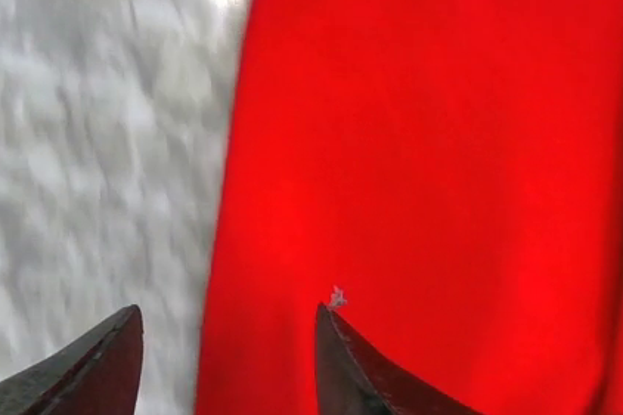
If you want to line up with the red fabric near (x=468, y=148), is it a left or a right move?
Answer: Right.
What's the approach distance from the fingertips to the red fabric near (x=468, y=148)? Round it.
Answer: Approx. 6 centimeters.
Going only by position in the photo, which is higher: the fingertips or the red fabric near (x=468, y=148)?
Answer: The red fabric near (x=468, y=148).
